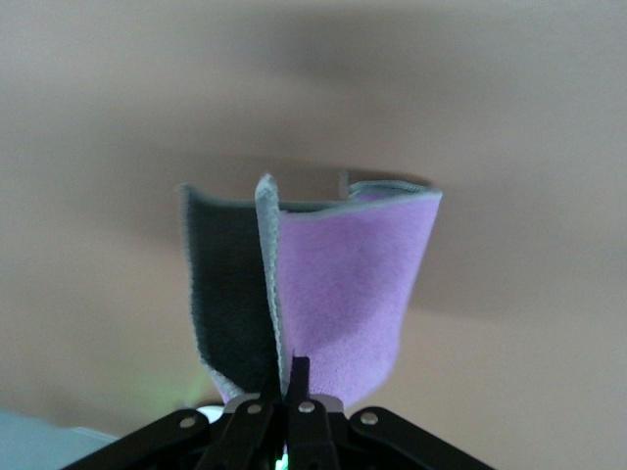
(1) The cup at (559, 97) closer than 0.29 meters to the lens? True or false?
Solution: I can't spot any cup.
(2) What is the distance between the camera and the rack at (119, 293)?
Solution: I can't answer that: there isn't a rack in the photo.
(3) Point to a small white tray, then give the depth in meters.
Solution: I don't see any small white tray in this image.
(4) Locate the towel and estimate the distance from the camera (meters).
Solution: (323, 290), 0.18 meters
